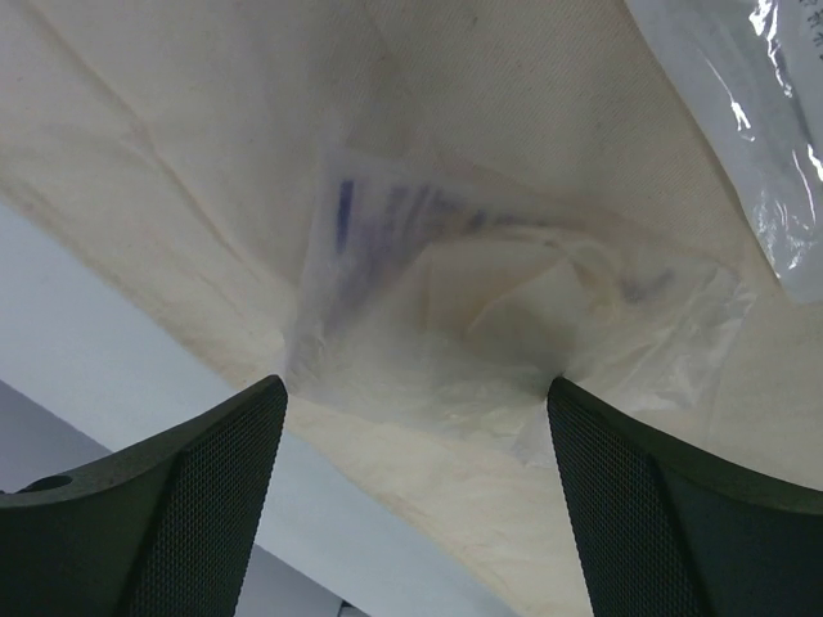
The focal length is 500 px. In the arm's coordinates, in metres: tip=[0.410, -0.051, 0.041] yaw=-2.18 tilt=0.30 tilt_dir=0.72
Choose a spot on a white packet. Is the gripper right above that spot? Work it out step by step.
White packet: at (453, 296)
Spot straight below the gripper: (425, 358)
Error right in the picture ~ 0.007 m
Error up in the picture ~ 0.025 m
Picture right, in the arm's axes = (cos(yaw), sin(yaw)) = (cos(-2.18), sin(-2.18)) = (-0.572, -0.820)
Picture up, in the arm's axes = (-sin(yaw), cos(yaw)) = (0.820, -0.572)
Move = error right * picture right + error up * picture up = 0.007 * (-0.572, -0.820) + 0.025 * (0.820, -0.572) = (0.016, -0.020) m
Goal = tip + move = (0.410, -0.051) + (0.016, -0.020) = (0.426, -0.071) m
Length of the move = sqrt(0.016**2 + (-0.020)**2) = 0.026 m
Lined up (within 0.02 m)? 0.026 >= 0.02, so no
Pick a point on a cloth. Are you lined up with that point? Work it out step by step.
Cloth: at (167, 125)
Spot straight below the gripper: (425, 358)
Error right in the picture ~ -0.072 m
Error up in the picture ~ 0.062 m
Picture right, in the arm's axes = (cos(yaw), sin(yaw)) = (cos(-2.18), sin(-2.18)) = (-0.572, -0.820)
Picture up, in the arm's axes = (-sin(yaw), cos(yaw)) = (0.820, -0.572)
Move = error right * picture right + error up * picture up = -0.072 * (-0.572, -0.820) + 0.062 * (0.820, -0.572) = (0.092, 0.024) m
Goal = tip + move = (0.410, -0.051) + (0.092, 0.024) = (0.502, -0.027) m
Length of the move = sqrt(0.092**2 + 0.024**2) = 0.095 m
Lined up (within 0.02 m)? 0.095 >= 0.02, so no
